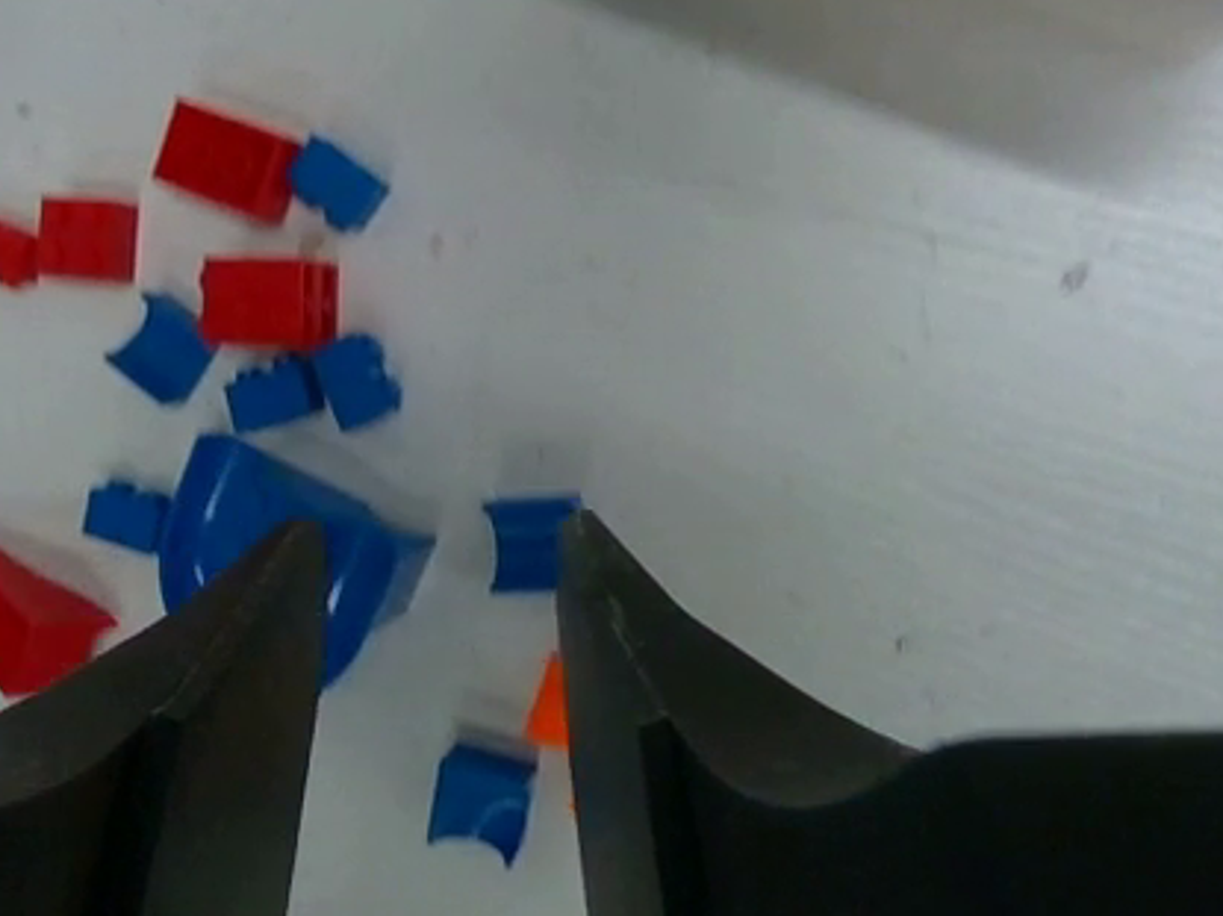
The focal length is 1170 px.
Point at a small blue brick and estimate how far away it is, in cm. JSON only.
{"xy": [334, 187], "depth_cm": 20.8}
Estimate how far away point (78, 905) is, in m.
0.061
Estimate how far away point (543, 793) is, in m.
0.206
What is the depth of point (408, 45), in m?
0.211
